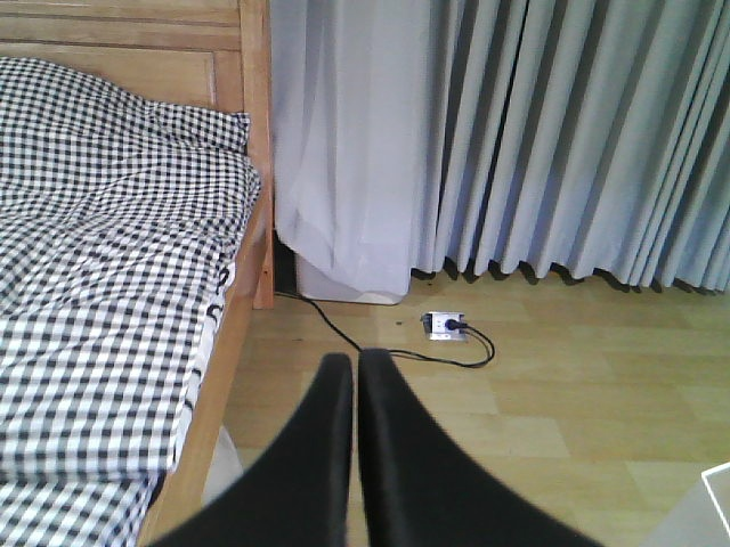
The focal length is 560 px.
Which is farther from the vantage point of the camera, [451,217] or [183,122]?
[451,217]

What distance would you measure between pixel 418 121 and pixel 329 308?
616 millimetres

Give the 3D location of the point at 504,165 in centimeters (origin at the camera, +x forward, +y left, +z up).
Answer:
(168.0, -45.0, 25.2)

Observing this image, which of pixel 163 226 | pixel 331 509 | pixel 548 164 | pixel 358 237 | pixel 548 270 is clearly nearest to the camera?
pixel 331 509

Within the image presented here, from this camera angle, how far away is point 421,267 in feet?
6.081

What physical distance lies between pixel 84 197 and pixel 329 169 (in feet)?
2.073

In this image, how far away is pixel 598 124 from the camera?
1.656 m

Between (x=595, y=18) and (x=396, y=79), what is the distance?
0.574 m

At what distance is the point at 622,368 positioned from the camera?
61.68 inches

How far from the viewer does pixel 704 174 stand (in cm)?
168.6

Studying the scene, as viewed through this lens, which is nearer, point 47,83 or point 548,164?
point 47,83

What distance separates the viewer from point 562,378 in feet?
4.989

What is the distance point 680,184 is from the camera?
170.5 centimetres

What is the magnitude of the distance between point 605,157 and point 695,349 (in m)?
0.617

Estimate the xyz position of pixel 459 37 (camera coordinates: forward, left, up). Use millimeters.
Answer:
(1536, -287, 578)

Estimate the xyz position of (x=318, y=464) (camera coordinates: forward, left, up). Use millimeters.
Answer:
(77, 5, -29)

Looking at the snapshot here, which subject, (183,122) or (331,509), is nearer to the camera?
(331,509)

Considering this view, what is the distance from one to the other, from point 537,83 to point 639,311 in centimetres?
79.2

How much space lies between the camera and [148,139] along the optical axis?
4.184 ft

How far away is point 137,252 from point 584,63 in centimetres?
132.7

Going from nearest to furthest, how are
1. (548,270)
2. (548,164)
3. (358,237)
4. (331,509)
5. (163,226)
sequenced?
(331,509)
(163,226)
(358,237)
(548,164)
(548,270)

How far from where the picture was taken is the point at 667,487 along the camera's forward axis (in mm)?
1238

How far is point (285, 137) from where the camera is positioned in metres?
1.527
